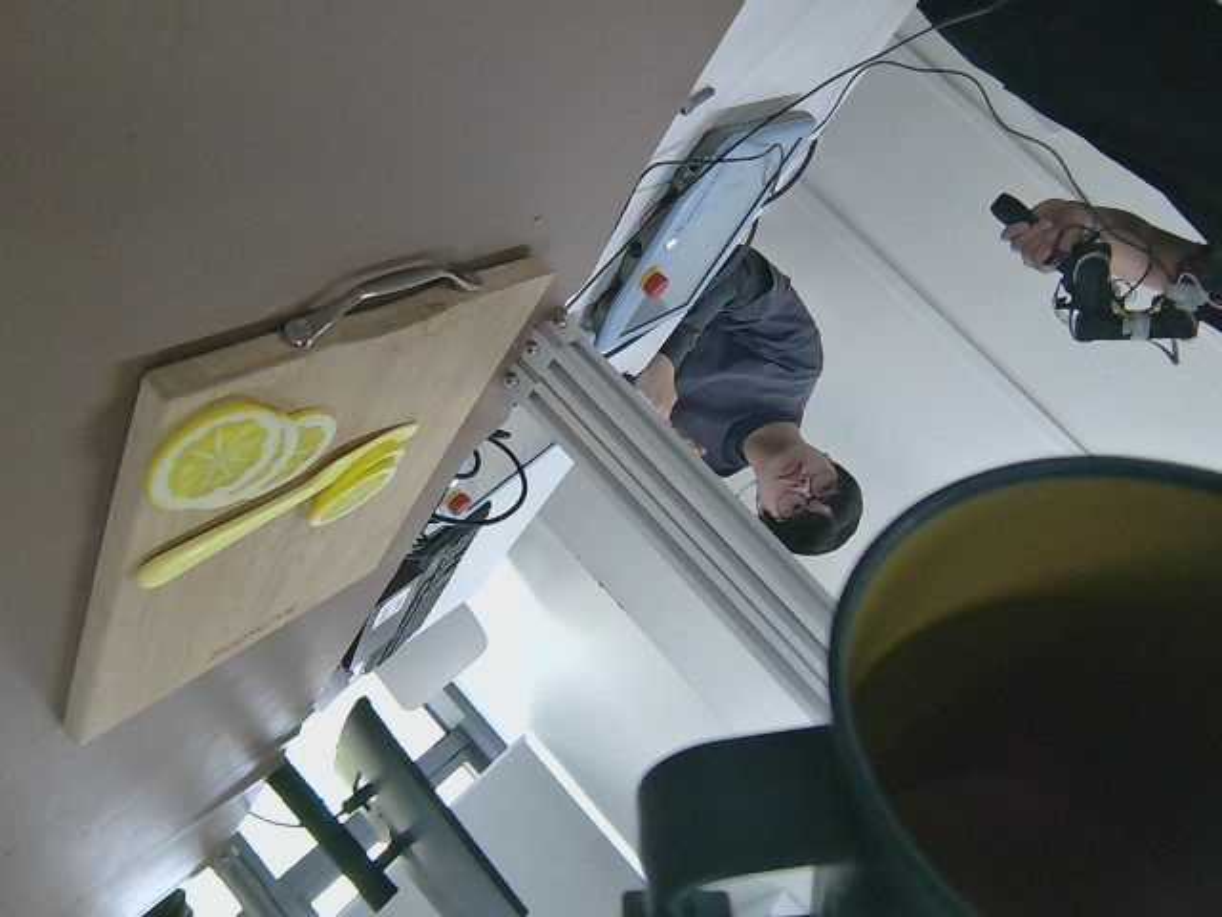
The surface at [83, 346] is 0.000 m above the table.
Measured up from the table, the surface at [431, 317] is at 0.017 m.
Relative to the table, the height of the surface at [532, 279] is 0.016 m.
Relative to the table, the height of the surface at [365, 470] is 0.026 m.
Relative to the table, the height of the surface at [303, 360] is 0.017 m.
